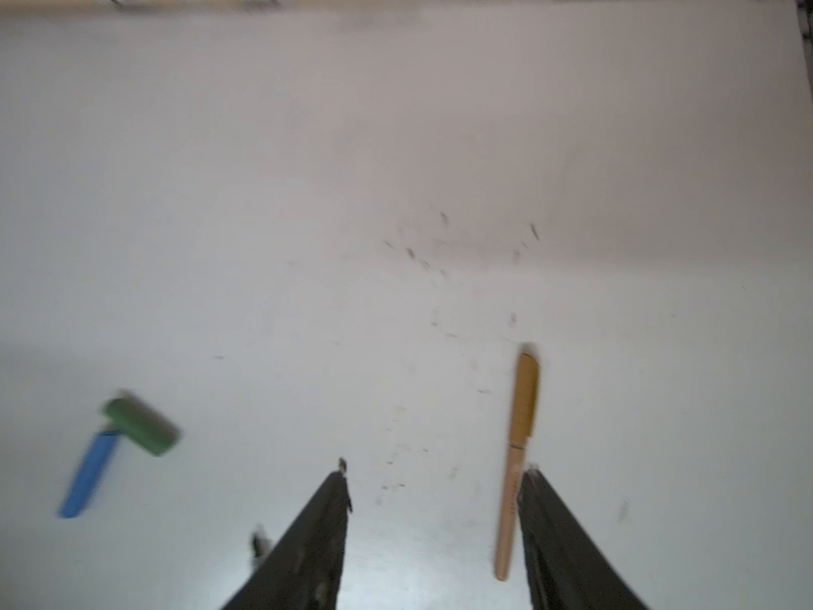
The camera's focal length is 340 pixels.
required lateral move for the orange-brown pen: right
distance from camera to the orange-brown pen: 24.6 cm
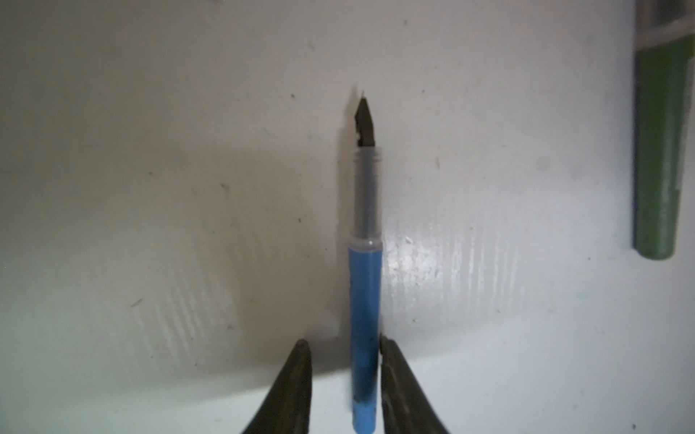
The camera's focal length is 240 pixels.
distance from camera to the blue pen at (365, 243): 8.6 cm
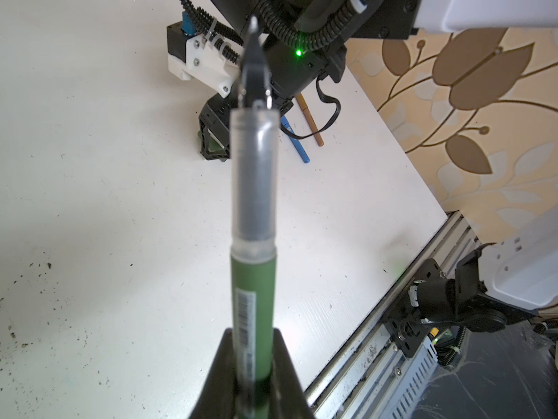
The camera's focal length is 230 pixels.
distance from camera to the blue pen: 44.1 cm
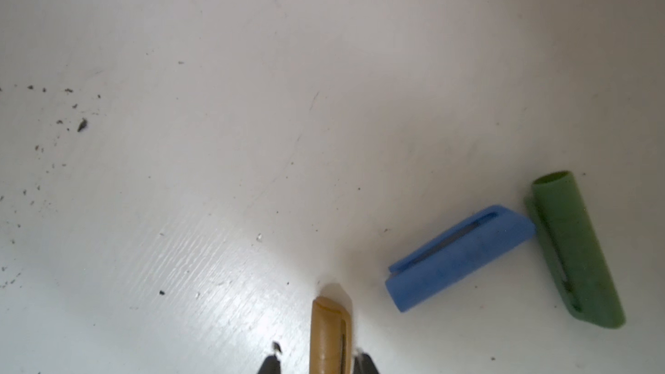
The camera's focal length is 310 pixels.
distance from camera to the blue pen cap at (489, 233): 11.6 cm
